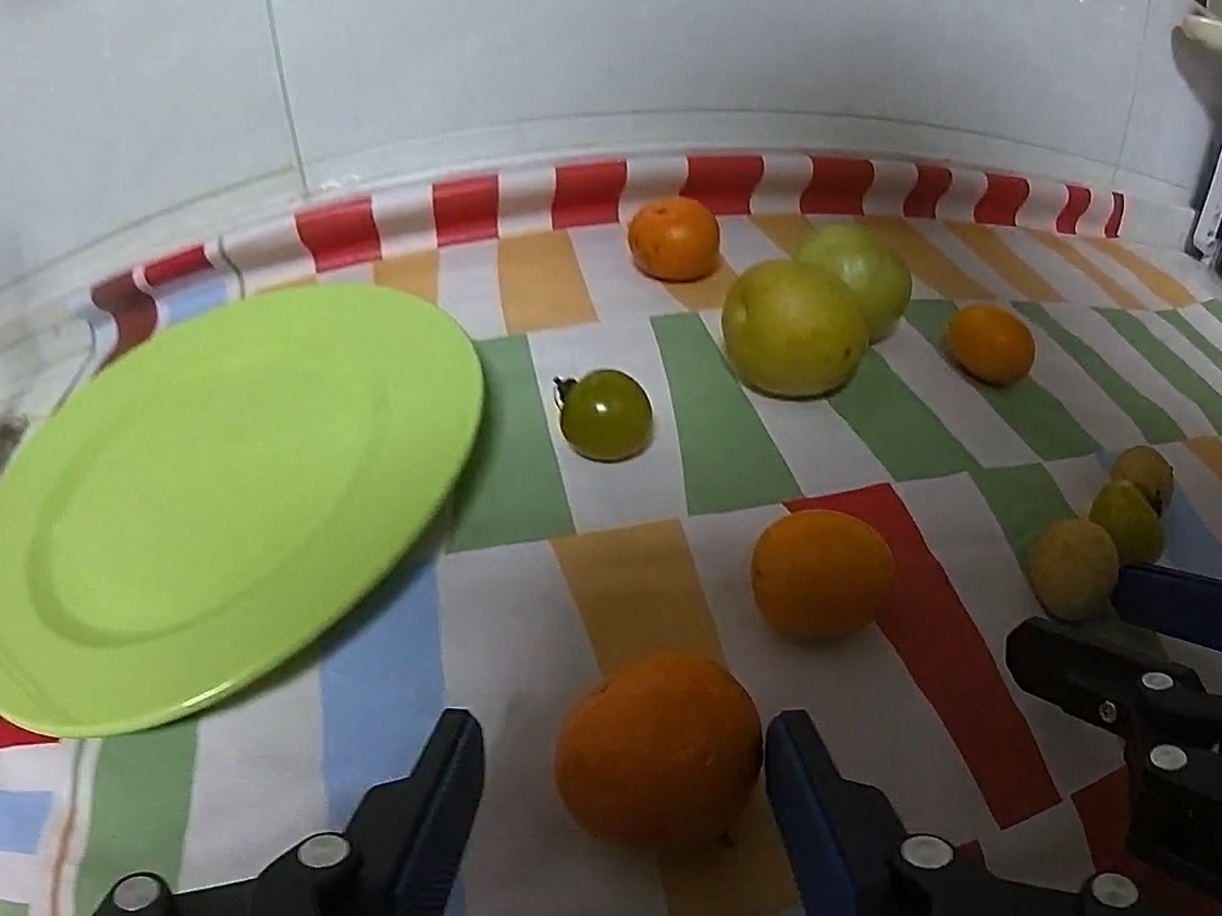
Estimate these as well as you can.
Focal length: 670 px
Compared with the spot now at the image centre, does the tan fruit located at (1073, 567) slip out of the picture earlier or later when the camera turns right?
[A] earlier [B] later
B
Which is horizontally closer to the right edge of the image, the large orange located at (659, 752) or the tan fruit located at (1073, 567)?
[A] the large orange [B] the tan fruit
B
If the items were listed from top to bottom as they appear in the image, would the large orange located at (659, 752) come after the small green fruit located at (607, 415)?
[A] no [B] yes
B
